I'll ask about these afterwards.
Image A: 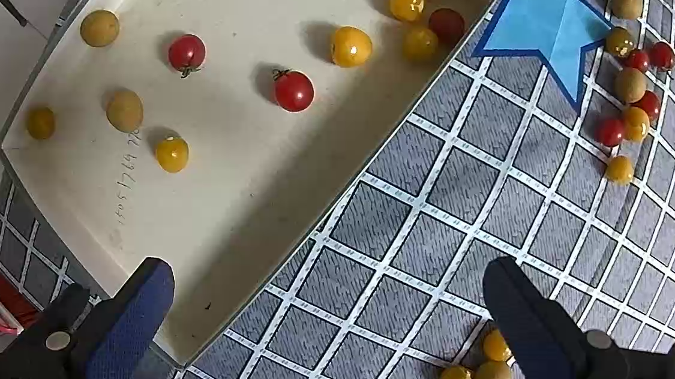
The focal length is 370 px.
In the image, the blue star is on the right.
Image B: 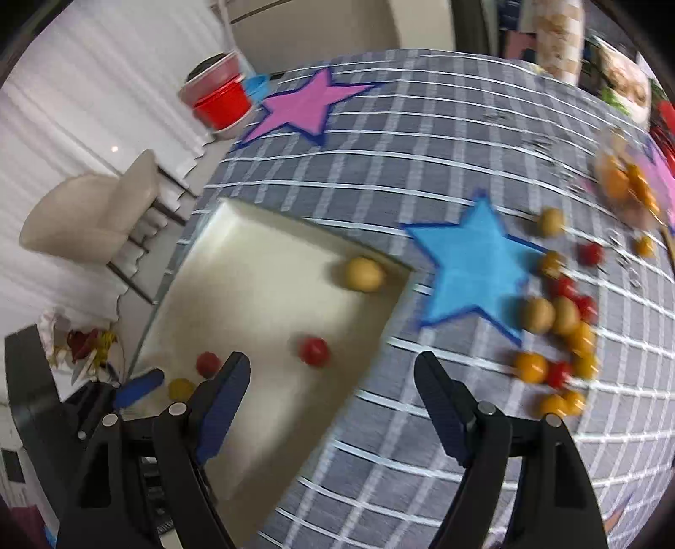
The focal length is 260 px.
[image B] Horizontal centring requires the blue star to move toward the left.
